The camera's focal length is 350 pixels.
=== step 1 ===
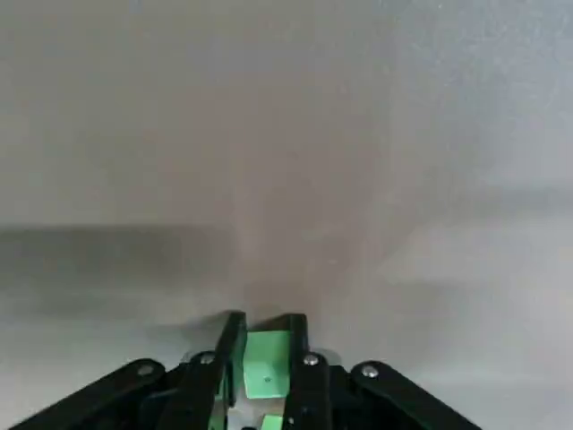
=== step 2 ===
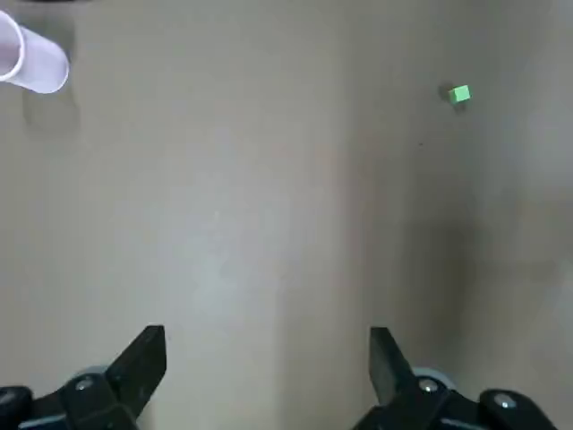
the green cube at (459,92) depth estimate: 521 mm
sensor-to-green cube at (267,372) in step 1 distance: 140 mm
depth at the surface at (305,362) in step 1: 106 mm
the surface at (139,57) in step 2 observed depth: 543 mm
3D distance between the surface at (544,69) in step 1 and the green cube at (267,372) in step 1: 144 mm
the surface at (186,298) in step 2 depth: 596 mm
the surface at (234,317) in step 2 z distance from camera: 599 mm
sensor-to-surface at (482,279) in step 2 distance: 581 mm
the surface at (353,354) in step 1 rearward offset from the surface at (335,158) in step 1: 27 mm
